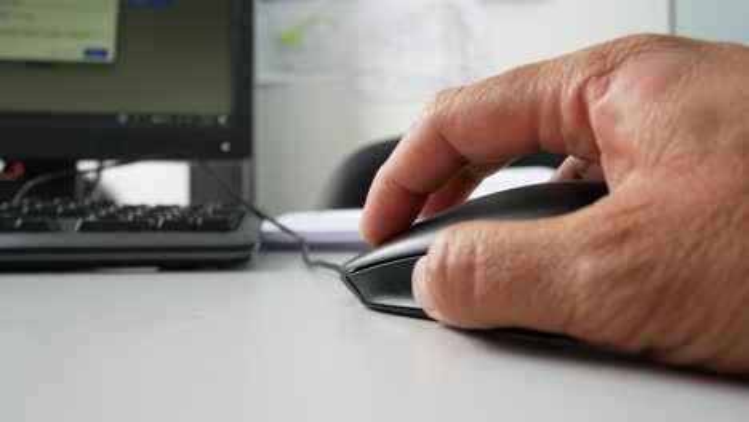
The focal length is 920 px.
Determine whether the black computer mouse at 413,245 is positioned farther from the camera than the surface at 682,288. yep
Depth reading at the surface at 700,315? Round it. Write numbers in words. twenty-three centimetres
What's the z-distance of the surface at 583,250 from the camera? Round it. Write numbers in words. twenty-three centimetres
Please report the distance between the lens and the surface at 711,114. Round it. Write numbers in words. twenty-three centimetres
